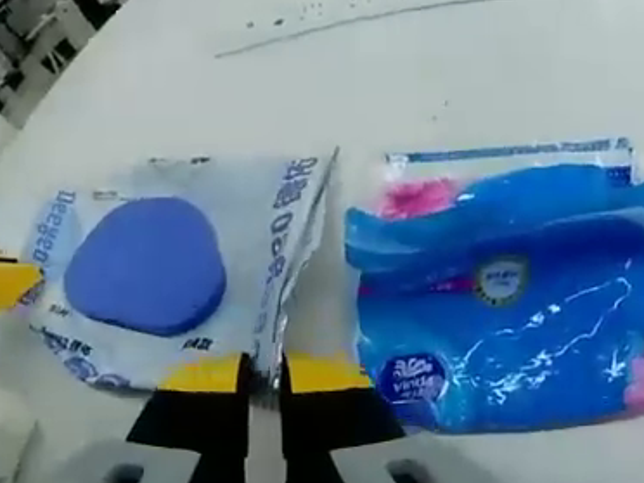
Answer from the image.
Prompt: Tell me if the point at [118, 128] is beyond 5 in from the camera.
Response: yes

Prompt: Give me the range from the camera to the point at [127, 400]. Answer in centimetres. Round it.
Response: The depth is 14 cm.

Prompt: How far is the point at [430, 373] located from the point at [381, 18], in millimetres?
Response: Estimated: 228 mm.

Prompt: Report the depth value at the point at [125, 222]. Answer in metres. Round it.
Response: About 0.18 m.

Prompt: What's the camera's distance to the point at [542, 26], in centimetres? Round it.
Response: Maybe 17 cm.

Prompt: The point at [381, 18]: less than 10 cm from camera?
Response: no

